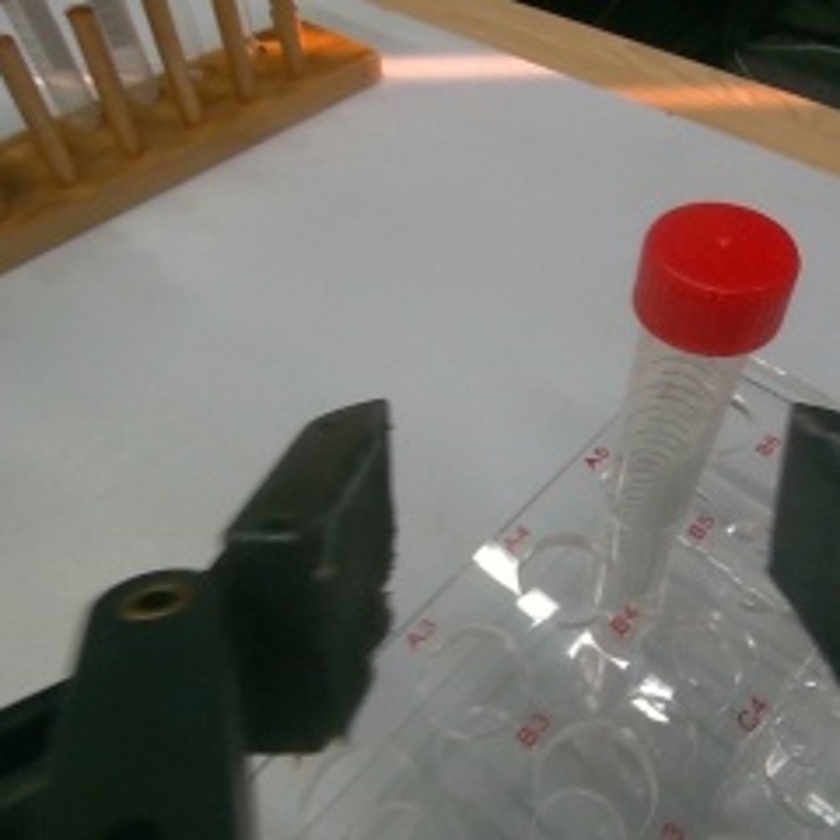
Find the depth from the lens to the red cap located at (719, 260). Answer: 9.8 cm.
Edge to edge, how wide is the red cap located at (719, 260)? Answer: 1.9 cm.
